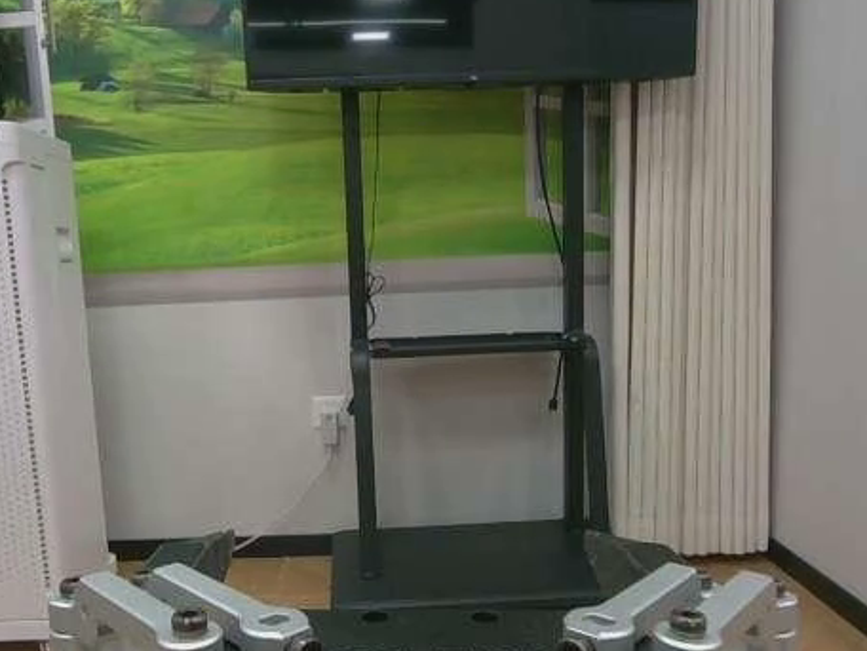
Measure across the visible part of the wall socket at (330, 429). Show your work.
True size ~ 13.4 cm
Opposite edges: (330, 396), (330, 448)
Apparent size = 448 - 396 = 52 px
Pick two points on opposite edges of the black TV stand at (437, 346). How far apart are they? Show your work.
True size ~ 55.2 cm
Opposite edges: (352, 347), (595, 345)
Apparent size = sqrt((595 - 352)**2 + (347 - 345)**2) = 243 px
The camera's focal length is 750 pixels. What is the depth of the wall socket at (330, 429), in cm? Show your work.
Distance = focal length * true size / apparent size = 750 * 13.4 / 52 = 193.3 cm
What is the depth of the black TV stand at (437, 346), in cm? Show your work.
Distance = focal length * true size / apparent size = 750 * 55.2 / 243 = 170.4 cm
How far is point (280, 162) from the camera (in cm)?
186.1
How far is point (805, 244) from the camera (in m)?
1.657
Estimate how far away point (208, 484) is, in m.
2.001
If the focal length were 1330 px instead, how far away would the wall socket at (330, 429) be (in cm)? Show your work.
Distance = focal length * true size / apparent size = 1330 * 13.4 / 52 = 342.7 cm
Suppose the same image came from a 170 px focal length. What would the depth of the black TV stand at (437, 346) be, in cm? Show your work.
Distance = focal length * true size / apparent size = 170 * 55.2 / 243 = 38.6 cm
